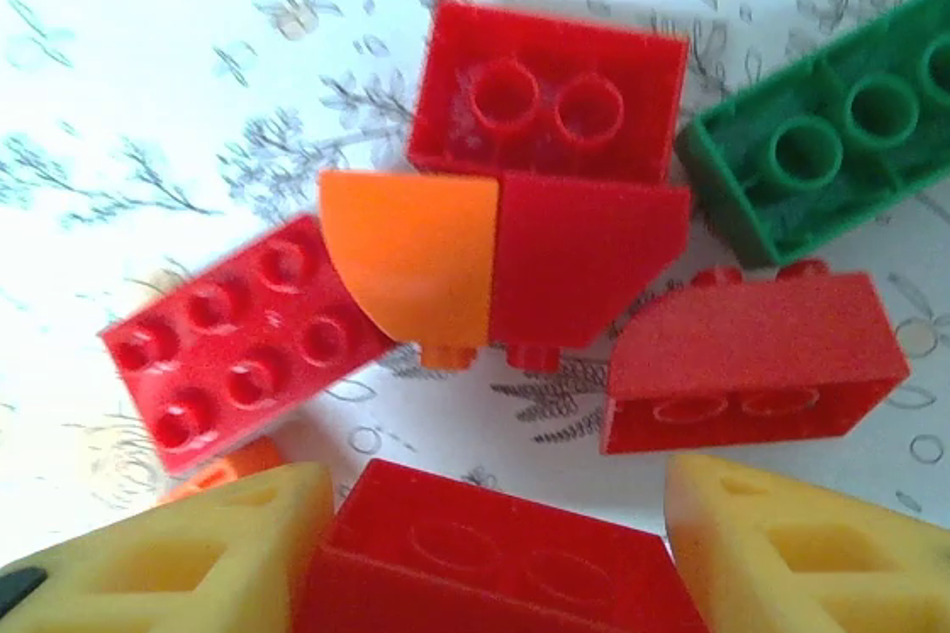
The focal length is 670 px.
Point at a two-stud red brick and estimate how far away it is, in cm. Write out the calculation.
Pixel: (548, 92)
Opposite edges: (420, 82), (675, 122)
Span in the image = sqrt((675 - 420)**2 + (122 - 82)**2) = 258 px
Actual span ~ 4.7 cm
Depth = focal length * actual span / span in the image = 670 * 4.7 / 258 = 12.2 cm
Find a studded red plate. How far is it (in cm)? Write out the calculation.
Pixel: (236, 330)
Opposite edges: (200, 275), (284, 413)
Span in the image = sqrt((284 - 200)**2 + (413 - 275)**2) = 162 px
Actual span ~ 3.1 cm
Depth = focal length * actual span / span in the image = 670 * 3.1 / 162 = 12.8 cm
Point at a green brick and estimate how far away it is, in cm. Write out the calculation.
Pixel: (838, 136)
Opposite edges: (831, 43), (914, 193)
Span in the image = sqrt((914 - 831)**2 + (193 - 43)**2) = 171 px
Actual span ~ 3.0 cm
Depth = focal length * actual span / span in the image = 670 * 3.0 / 171 = 11.8 cm
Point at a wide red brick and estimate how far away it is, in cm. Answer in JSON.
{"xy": [482, 577], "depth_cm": 7.9}
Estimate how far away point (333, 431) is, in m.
0.142
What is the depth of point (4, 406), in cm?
14.7
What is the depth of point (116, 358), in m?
0.125
